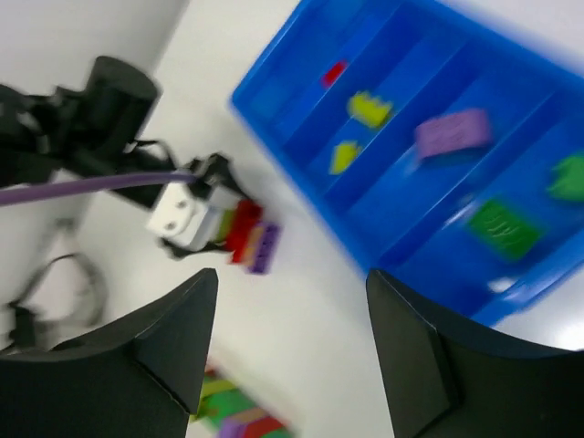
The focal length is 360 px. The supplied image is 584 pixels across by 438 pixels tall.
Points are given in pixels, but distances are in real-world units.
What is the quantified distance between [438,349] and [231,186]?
34.9 cm

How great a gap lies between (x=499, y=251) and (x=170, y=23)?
77.5 cm

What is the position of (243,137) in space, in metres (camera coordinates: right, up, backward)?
(-0.079, 0.123, -0.510)

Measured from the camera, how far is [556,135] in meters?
0.288

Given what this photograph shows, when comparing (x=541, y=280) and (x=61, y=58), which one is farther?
(x=61, y=58)

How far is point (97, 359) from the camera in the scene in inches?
2.32

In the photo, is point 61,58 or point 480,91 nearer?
point 480,91

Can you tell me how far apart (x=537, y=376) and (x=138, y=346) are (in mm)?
70

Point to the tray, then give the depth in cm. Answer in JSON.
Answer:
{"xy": [301, 137], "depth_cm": 38.9}

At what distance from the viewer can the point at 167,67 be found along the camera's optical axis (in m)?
0.663

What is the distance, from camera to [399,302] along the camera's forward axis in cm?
10.4

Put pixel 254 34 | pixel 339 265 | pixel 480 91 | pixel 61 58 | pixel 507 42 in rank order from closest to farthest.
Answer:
pixel 507 42 < pixel 480 91 < pixel 339 265 < pixel 254 34 < pixel 61 58

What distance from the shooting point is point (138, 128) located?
32.5 cm

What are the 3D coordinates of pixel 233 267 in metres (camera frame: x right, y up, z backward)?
(-0.087, -0.059, -0.475)

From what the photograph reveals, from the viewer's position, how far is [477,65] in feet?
1.008

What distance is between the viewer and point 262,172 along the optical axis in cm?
47.6

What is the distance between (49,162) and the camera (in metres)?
0.301

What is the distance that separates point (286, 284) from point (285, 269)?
0.018m
